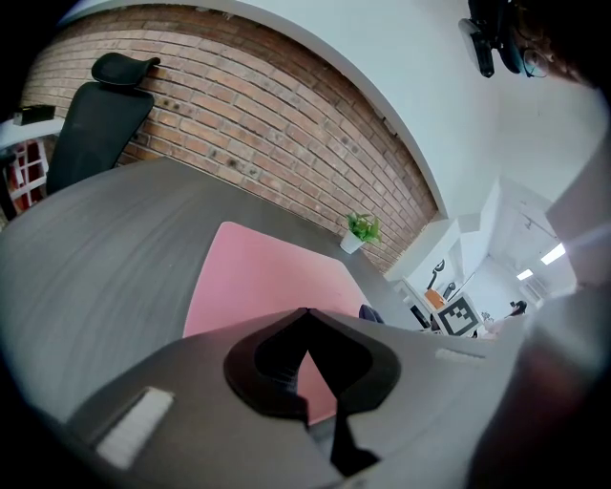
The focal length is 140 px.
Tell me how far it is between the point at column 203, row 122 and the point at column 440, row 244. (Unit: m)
Just about 1.785 metres.

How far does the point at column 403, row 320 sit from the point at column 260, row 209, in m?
Looks like 0.694 metres.

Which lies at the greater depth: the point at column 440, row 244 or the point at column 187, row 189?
the point at column 440, row 244

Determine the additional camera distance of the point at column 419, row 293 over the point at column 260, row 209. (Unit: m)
Around 0.418 metres, I think.

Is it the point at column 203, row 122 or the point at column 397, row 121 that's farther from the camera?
The point at column 397, row 121, by depth.

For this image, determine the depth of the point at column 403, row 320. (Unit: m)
0.447 metres.

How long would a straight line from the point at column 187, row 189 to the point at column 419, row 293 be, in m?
Roughly 1.506 metres.

